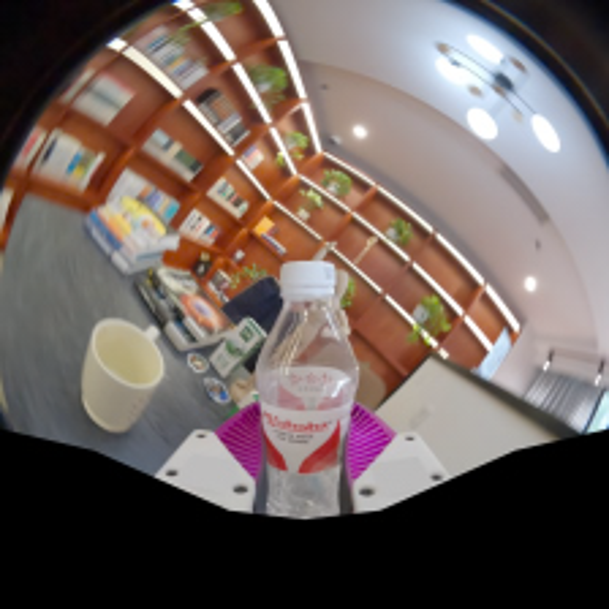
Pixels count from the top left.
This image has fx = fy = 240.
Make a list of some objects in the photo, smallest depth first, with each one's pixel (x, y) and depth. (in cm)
1. green and white box: [246, 335], 45.4 cm
2. black office chair: [262, 300], 107.1 cm
3. green potted plant: [294, 142], 200.0 cm
4. green potted plant: [430, 316], 211.9 cm
5. green potted plant: [398, 229], 222.2 cm
6. green potted plant: [338, 183], 228.1 cm
7. green potted plant: [349, 294], 232.9 cm
8. green potted plant: [311, 197], 238.5 cm
9. green potted plant: [251, 273], 249.3 cm
10. wooden bookshelf: [265, 216], 256.0 cm

